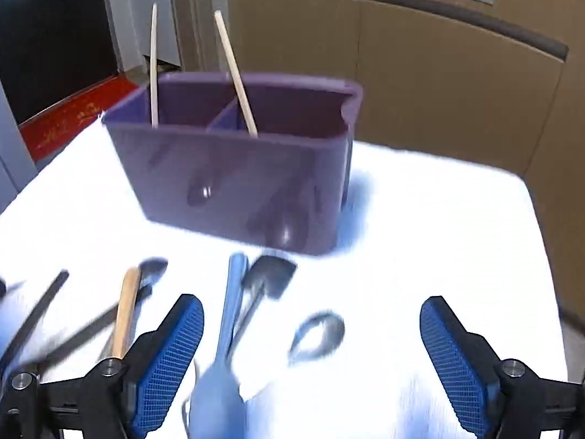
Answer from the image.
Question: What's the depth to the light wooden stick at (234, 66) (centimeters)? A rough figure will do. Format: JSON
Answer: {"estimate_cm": 25}

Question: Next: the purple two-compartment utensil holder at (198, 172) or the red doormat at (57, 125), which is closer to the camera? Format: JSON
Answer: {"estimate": "purple two-compartment utensil holder"}

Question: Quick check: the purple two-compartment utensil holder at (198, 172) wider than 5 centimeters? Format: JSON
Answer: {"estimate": true}

